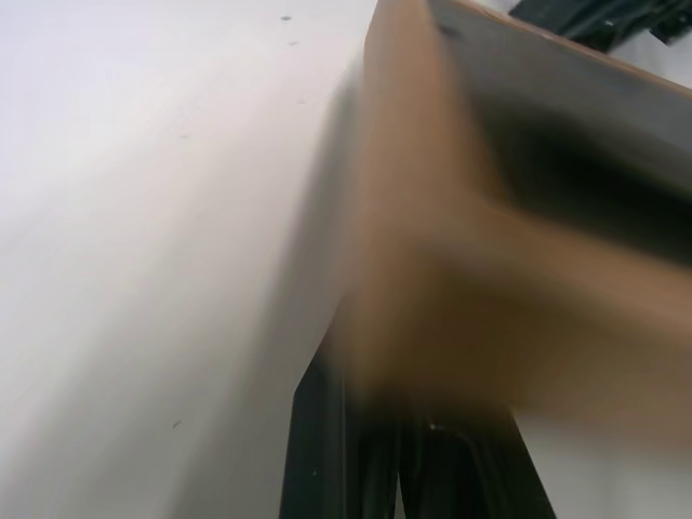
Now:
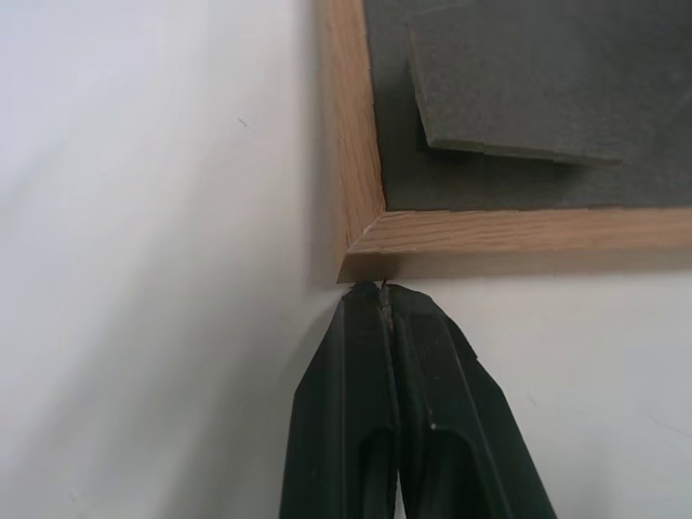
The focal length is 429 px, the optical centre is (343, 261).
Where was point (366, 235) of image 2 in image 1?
moved
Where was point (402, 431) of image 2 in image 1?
on the gripper
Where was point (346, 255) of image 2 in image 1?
moved
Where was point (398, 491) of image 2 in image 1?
on the gripper
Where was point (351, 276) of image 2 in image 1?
moved
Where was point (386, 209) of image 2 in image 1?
moved
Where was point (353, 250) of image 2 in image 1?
moved
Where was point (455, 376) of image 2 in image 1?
on the gripper
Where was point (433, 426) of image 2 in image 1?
on the gripper
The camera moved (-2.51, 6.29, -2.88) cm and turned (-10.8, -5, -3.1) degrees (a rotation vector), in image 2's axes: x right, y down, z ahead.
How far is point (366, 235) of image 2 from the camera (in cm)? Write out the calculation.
In image 1: it moved, so can't triangulate
Depth ≈ 8.5 cm
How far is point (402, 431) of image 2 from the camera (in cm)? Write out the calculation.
In image 1: it moves with the camera, so can't triangulate
Depth ≈ 6.2 cm
